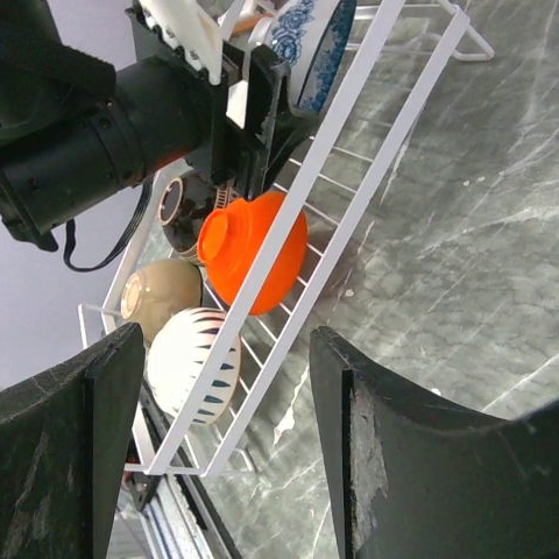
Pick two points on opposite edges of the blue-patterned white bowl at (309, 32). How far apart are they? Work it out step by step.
Real size ≈ 5.3 cm
Edges: (267, 34), (340, 58)
Size in pixels = sqrt((340 - 267)^2 + (58 - 34)^2) = 77 px
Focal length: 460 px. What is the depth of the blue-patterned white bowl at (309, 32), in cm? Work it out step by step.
Distance from the camera = focal length * real size / size in pixels = 460 * 5.3 / 77 = 31.7 cm
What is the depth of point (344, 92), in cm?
28.1
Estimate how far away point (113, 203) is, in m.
0.813
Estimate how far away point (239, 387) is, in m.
0.450
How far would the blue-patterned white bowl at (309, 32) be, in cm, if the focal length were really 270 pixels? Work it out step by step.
Distance from the camera = focal length * real size / size in pixels = 270 * 5.3 / 77 = 18.6 cm
